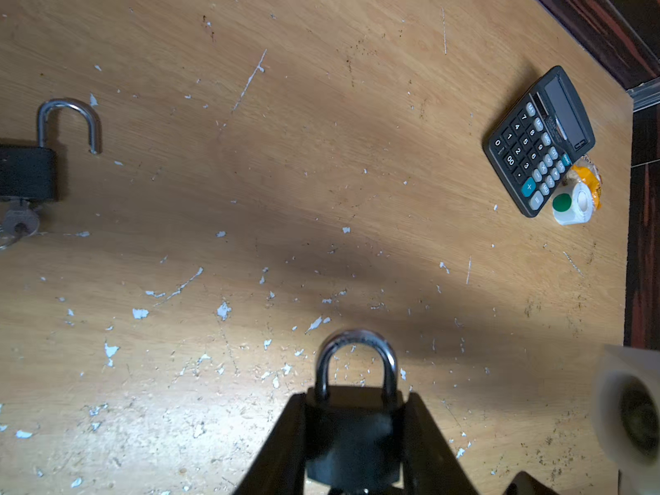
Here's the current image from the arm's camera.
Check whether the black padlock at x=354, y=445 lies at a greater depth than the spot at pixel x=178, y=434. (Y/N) N
